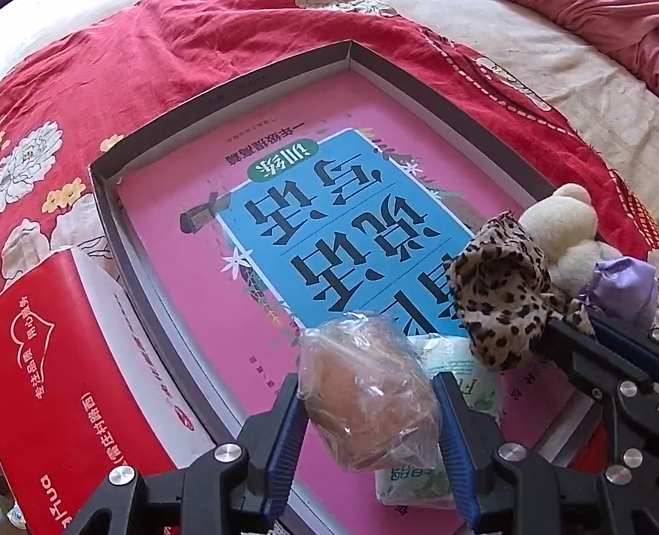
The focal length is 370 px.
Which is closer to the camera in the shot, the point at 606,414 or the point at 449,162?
the point at 606,414

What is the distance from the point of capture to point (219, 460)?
0.243 feet

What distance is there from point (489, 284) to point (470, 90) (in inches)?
8.69

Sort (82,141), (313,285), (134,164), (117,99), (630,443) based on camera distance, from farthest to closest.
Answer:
(117,99), (82,141), (134,164), (313,285), (630,443)

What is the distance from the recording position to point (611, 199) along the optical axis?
22.0 centimetres

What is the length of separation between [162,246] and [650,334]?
253 millimetres

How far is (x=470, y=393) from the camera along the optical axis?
138mm

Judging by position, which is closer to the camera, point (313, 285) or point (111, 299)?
point (111, 299)

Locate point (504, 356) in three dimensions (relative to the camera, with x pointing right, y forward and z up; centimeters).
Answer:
(6.6, 12.5, -3.4)

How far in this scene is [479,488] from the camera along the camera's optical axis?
64 millimetres

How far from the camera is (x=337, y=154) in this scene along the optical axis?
0.776 feet

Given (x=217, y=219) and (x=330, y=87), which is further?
(x=330, y=87)

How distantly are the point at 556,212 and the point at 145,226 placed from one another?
0.24 meters

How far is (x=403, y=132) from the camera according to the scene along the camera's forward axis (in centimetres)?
24.8

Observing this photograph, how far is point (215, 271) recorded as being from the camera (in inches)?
7.75

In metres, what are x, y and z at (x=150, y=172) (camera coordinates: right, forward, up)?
(-0.124, 0.224, 0.065)

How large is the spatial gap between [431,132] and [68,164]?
29.7 centimetres

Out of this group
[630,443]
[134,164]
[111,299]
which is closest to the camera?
[630,443]

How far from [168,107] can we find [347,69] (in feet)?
0.51

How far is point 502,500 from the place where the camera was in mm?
60

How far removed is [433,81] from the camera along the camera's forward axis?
280 mm

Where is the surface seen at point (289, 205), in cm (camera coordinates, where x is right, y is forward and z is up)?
(-2.4, 21.7, 3.7)

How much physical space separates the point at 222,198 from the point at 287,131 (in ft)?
0.23
